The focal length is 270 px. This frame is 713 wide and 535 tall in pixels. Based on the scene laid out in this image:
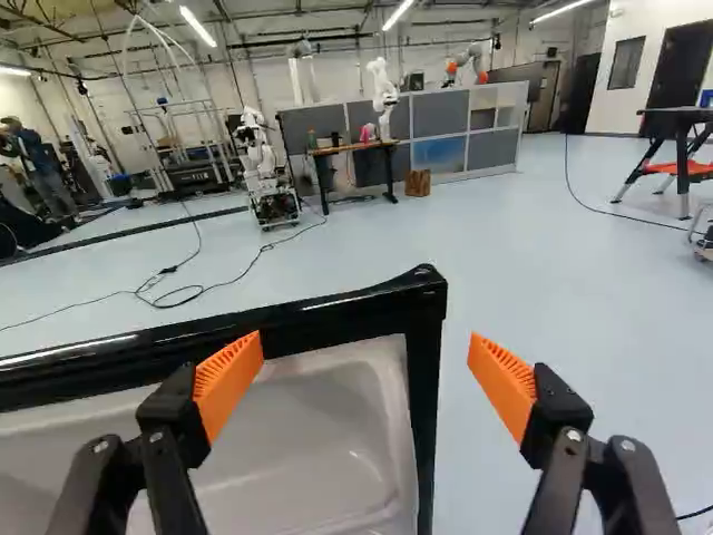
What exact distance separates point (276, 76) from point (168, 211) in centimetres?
410.2

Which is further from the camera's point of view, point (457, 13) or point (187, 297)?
point (457, 13)

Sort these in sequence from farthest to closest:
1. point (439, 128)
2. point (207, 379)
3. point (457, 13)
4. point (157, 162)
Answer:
1. point (457, 13)
2. point (157, 162)
3. point (439, 128)
4. point (207, 379)

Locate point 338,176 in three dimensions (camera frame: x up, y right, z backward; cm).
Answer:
(133.9, -37.6, -353.0)

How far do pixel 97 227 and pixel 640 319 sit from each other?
6076 millimetres

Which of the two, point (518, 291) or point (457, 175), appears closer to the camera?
point (518, 291)

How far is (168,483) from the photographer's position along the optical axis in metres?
0.086

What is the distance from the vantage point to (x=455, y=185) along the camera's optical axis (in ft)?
12.661

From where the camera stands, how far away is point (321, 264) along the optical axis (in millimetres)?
2157

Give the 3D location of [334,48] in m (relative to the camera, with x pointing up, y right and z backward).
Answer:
(5.314, -0.734, -6.109)

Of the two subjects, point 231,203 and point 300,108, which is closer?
point 300,108

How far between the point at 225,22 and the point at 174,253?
5939 millimetres

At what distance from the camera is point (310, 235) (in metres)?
2.719

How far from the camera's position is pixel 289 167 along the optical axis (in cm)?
335.1

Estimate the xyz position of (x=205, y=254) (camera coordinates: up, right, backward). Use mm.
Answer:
(223, -1563, -2584)

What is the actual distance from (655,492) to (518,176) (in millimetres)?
4632

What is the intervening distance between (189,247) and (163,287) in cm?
84.0

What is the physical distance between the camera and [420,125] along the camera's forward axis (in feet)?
11.713

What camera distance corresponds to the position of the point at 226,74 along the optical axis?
584.4cm

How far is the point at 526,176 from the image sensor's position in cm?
383.0

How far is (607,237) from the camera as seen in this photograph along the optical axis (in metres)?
2.035

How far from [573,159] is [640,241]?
3.380m

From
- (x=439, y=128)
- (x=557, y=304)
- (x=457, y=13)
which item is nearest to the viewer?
(x=557, y=304)
